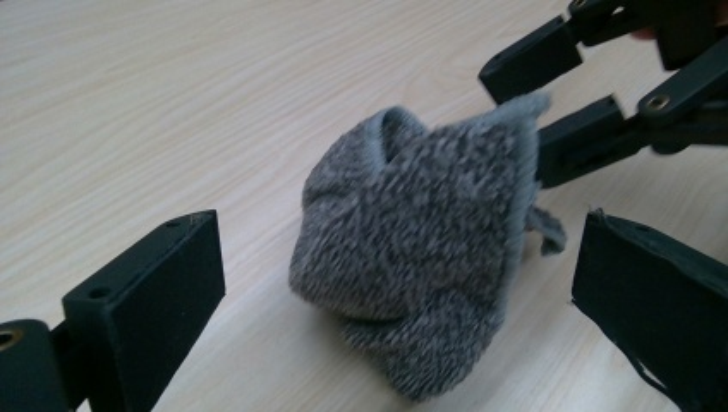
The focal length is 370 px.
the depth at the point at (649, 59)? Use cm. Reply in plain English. About 32.0 cm from the camera.
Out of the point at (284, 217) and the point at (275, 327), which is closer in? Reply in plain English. That's the point at (275, 327).
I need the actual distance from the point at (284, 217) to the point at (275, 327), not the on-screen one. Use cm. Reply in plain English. 6.2 cm
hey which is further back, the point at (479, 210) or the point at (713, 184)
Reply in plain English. That would be the point at (713, 184).
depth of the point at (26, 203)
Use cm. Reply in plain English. Looks like 21.1 cm.
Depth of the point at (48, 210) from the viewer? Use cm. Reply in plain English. Roughly 20.8 cm from the viewpoint.
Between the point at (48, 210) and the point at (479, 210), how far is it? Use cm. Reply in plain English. Just about 23.3 cm.
